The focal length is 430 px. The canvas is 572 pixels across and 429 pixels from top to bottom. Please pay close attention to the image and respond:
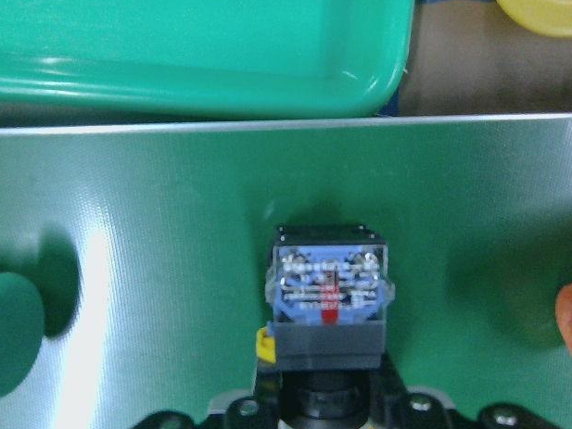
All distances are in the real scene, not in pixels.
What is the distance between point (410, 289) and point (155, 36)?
15.3 cm

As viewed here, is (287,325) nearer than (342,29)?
Yes

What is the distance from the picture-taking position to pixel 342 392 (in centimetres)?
13.0

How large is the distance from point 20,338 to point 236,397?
7.8cm

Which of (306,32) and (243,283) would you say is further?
(306,32)

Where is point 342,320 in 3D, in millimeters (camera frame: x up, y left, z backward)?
(-32, -17, -129)

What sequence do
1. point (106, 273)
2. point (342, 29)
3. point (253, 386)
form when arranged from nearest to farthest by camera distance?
point (253, 386) → point (106, 273) → point (342, 29)

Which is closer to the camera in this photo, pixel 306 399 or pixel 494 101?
pixel 306 399

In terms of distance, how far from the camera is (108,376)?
15.7 cm

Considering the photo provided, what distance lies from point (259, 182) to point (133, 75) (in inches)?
3.27

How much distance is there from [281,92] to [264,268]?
0.251ft

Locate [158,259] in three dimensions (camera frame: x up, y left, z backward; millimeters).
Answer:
(-16, 44, -148)

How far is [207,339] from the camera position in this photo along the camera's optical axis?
0.508 feet

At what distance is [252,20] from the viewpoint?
7.61 inches

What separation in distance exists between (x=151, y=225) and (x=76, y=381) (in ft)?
0.216

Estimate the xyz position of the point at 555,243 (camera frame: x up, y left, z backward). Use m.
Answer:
(-0.010, -0.095, -0.151)

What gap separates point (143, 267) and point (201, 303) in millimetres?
24

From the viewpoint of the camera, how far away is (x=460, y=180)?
0.145 metres

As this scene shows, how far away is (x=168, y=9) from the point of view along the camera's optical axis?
19.1cm

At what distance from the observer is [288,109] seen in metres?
0.179

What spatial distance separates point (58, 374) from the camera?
0.512ft

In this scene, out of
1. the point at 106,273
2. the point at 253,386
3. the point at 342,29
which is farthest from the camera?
the point at 342,29

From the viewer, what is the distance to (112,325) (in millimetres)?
153
